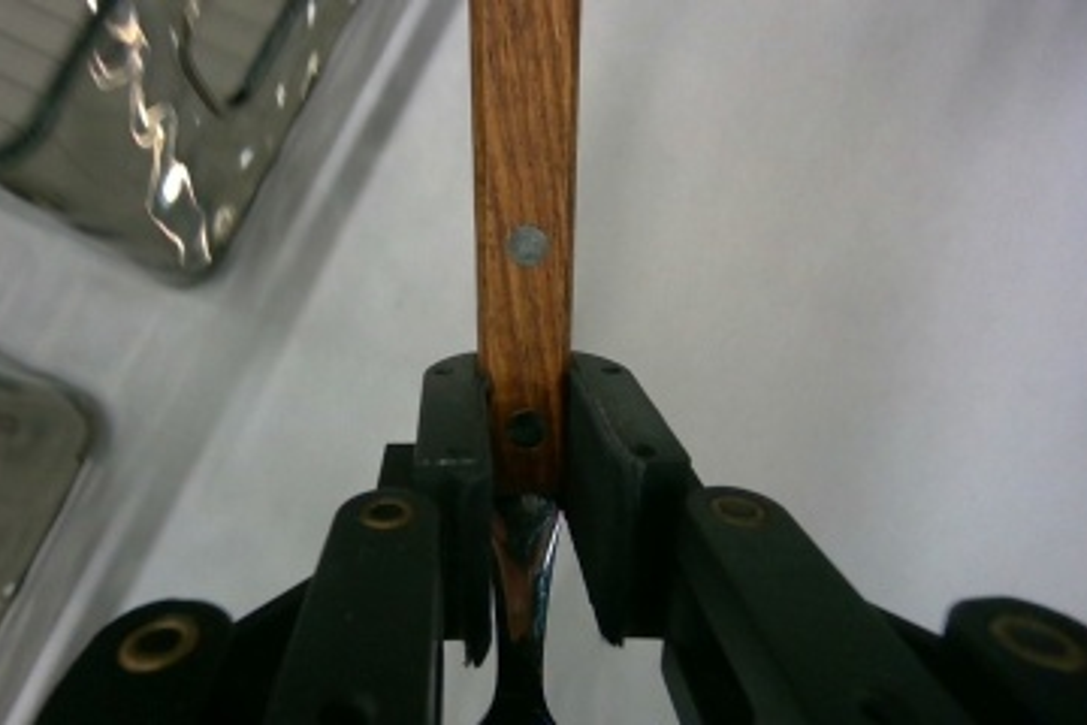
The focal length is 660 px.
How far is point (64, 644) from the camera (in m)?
0.153
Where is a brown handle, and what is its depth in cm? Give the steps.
Location: (523, 345)
Endpoints: (478, 247), (572, 247)
Size in pixels = 572 − 478 = 94 px
True size ≈ 1.2 cm
Distance from the camera = focal length × true size ÷ size in pixels = 660 × 1.2 ÷ 94 = 8.4 cm
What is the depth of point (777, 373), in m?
0.164
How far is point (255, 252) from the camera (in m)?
0.166
